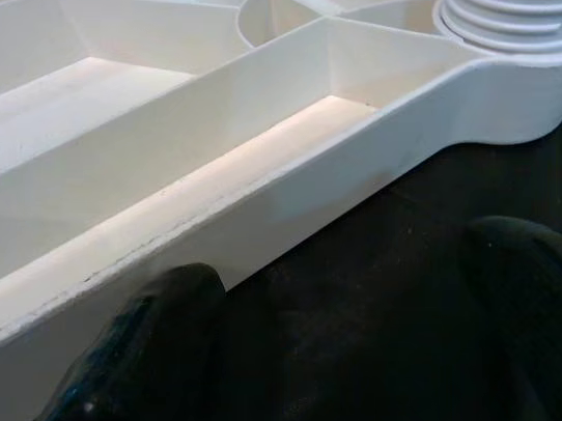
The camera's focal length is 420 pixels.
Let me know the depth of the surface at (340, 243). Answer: 5.4 inches or so.
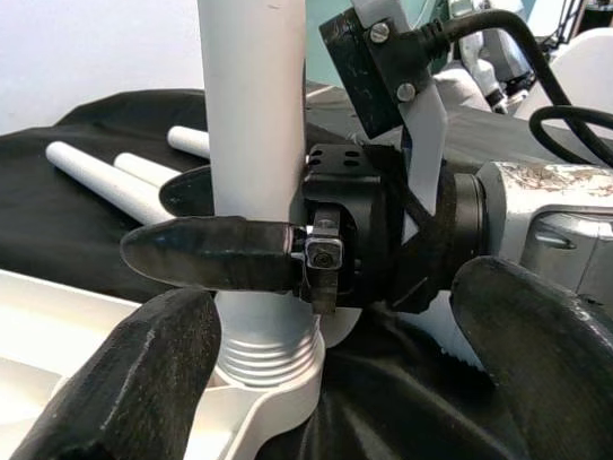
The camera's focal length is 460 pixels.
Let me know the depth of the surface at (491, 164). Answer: 7.1 inches or so.
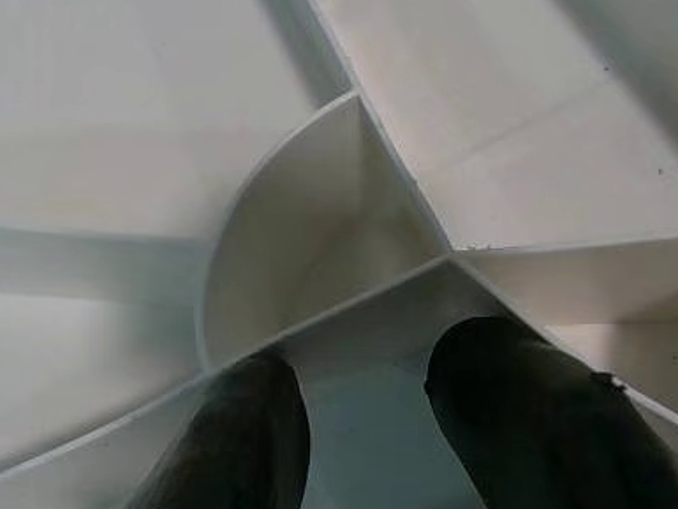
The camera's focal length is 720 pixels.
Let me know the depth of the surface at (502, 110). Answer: 5.4 inches or so.
